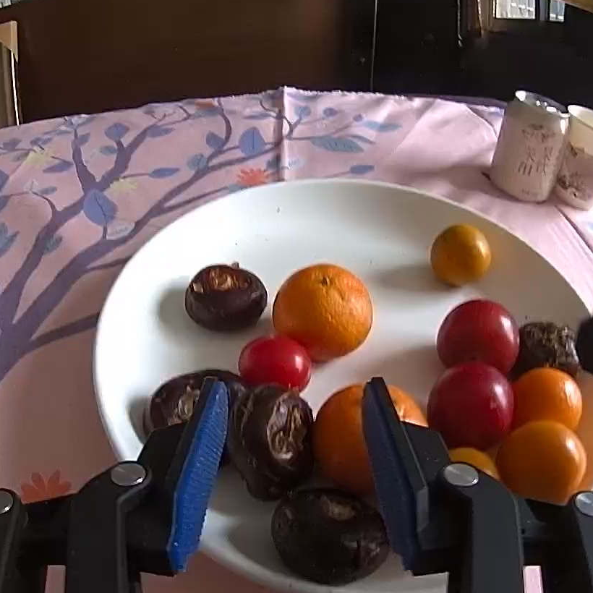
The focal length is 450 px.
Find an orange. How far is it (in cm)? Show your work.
Pixel: (320, 310)
Edge pixels: (284, 281), (364, 339)
Span in pixels = sqrt((364 - 284)^2 + (339 - 281)^2) = 99 px
Real span: about 4.6 cm
Distance from the camera = focal length * real span / span in pixels = 450 * 4.6 / 99 = 20.9 cm
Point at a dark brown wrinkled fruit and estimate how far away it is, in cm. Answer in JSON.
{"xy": [328, 535], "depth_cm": 11.9}
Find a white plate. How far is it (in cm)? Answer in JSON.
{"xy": [372, 228], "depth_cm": 29.2}
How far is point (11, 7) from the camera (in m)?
0.748
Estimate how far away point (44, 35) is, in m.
0.812
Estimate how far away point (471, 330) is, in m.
0.190
